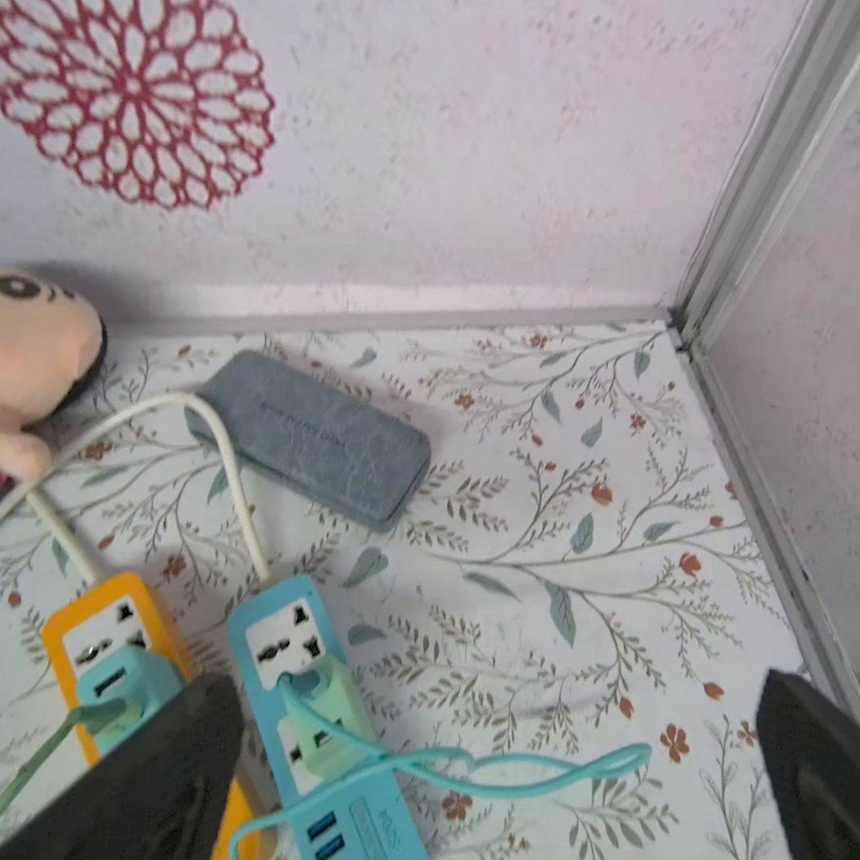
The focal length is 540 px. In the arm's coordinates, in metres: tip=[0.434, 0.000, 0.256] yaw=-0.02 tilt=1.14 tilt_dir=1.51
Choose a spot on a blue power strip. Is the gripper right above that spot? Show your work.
Blue power strip: at (358, 838)
Spot straight below the gripper: (459, 811)
Gap right in the image ≈ -0.049 m
Gap up in the image ≈ -0.012 m
Image right, in the arm's axes = (cos(yaw), sin(yaw)) = (cos(-0.02), sin(-0.02)) = (1.000, -0.020)
Image up, in the arm's axes = (-sin(yaw), cos(yaw)) = (0.020, 1.000)
Move = gap right * image right + gap up * image up = -0.049 * (1.000, -0.020) + (-0.012) * (0.020, 1.000) = (-0.049, -0.011) m
Target = tip + move = (0.434, 0.000) + (-0.049, -0.011) = (0.385, -0.011) m
Distance to move = sqrt((-0.049)^2 + (-0.011)^2) = 0.050 m
Lined up (within 0.02 m)? 0.050 >= 0.02, so no
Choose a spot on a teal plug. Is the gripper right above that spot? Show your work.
Teal plug: at (137, 679)
Spot straight below the gripper: (459, 811)
Gap right in the image ≈ -0.147 m
Gap up in the image ≈ 0.037 m
Image right, in the arm's axes = (cos(yaw), sin(yaw)) = (cos(-0.02), sin(-0.02)) = (1.000, -0.020)
Image up, in the arm's axes = (-sin(yaw), cos(yaw)) = (0.020, 1.000)
Move = gap right * image right + gap up * image up = -0.147 * (1.000, -0.020) + 0.037 * (0.020, 1.000) = (-0.146, 0.040) m
Target = tip + move = (0.434, 0.000) + (-0.146, 0.040) = (0.288, 0.040) m
Distance to move = sqrt((-0.146)^2 + 0.040^2) = 0.151 m
Lined up (within 0.02 m)? 0.151 >= 0.02, so no
